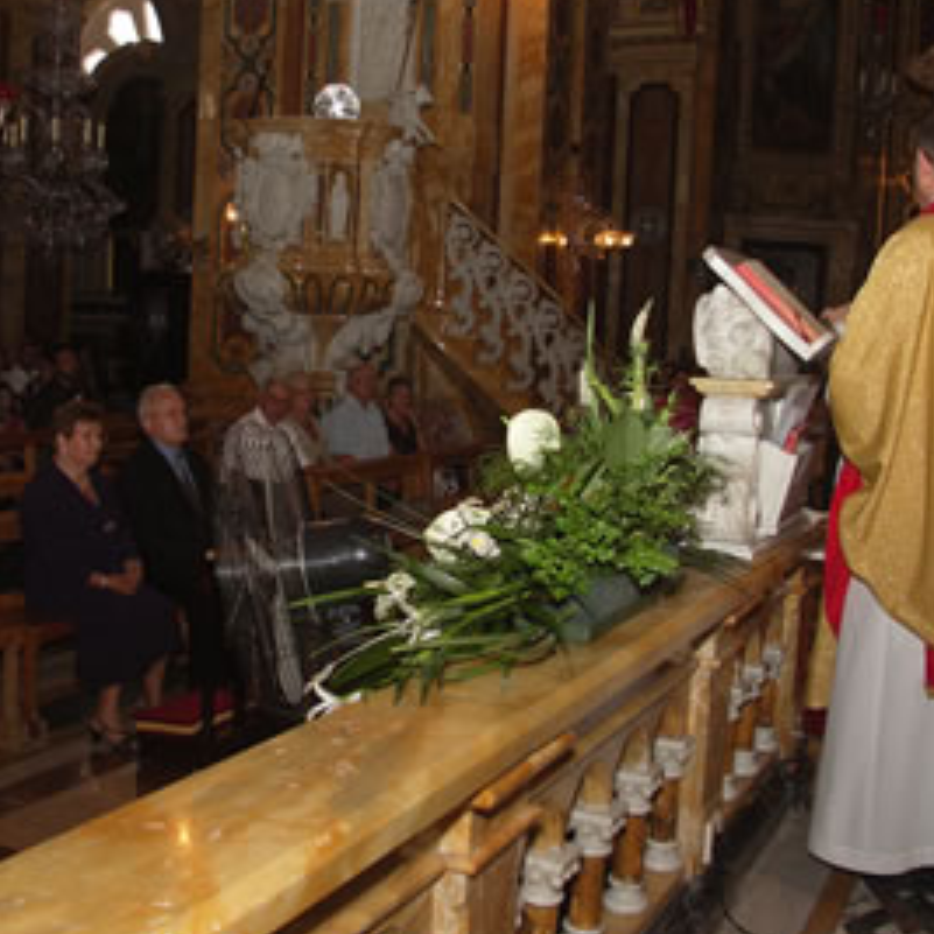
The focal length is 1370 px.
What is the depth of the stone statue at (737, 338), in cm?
403.1
